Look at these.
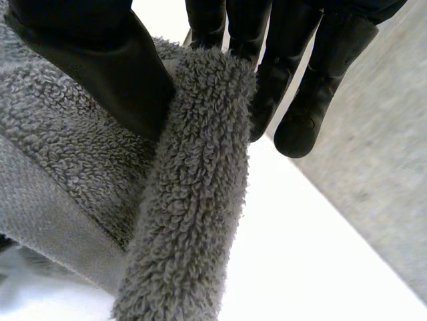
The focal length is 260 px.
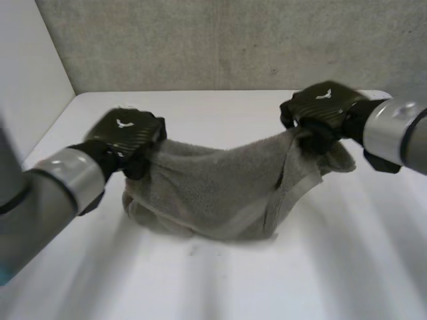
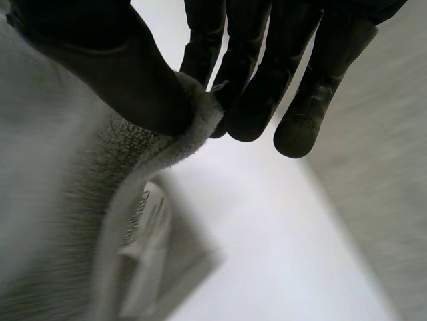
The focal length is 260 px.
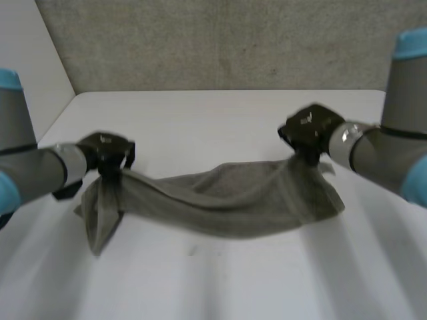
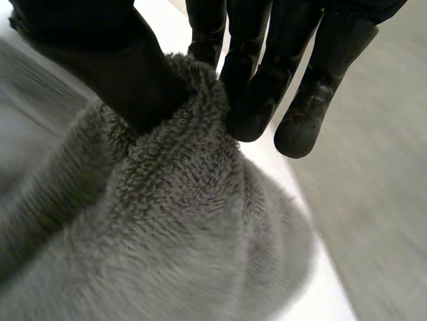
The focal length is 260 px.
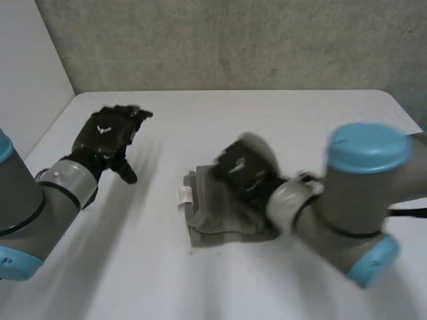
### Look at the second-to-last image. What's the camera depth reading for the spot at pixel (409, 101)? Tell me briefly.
Close to 57.4 cm.

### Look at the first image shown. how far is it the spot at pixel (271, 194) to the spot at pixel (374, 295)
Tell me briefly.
approx 25.5 cm

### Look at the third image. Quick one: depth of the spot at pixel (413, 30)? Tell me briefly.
The camera is 47.8 cm from the spot at pixel (413, 30).

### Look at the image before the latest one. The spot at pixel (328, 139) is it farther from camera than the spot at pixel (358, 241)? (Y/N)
Y.

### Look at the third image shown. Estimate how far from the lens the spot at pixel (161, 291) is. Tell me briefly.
Approximately 24.5 cm.

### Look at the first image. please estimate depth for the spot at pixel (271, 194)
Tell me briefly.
That's 54.4 cm.

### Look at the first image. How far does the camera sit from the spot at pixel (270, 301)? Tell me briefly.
Maybe 34.8 cm.

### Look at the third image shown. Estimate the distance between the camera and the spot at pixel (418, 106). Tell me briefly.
48.5 cm from the camera.

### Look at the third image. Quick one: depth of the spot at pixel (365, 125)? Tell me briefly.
Looks like 54.4 cm.

